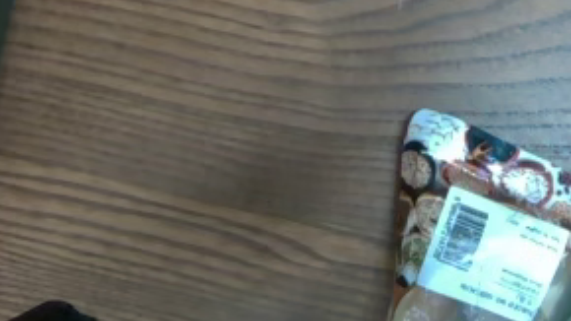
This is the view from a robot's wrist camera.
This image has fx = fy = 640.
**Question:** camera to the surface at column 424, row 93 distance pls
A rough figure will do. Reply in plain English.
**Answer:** The surface at column 424, row 93 lies at roughly 27 centimetres from the camera.

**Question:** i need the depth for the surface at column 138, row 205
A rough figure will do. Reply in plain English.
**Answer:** Along the camera's viewing axis, the surface at column 138, row 205 is 30 centimetres out.

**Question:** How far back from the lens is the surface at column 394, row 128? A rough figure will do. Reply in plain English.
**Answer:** The z-distance from the camera to the surface at column 394, row 128 is 27 centimetres.

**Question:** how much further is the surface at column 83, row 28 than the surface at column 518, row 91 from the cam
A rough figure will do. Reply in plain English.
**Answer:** The surface at column 83, row 28 is farther from the camera than the surface at column 518, row 91 by 4 centimetres.

